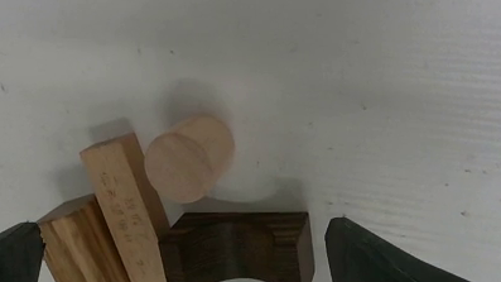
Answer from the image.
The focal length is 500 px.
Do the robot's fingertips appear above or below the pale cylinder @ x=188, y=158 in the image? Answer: below
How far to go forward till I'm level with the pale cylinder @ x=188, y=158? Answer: 1.7 in
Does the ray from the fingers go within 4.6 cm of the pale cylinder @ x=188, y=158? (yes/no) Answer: yes
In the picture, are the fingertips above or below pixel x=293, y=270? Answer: above
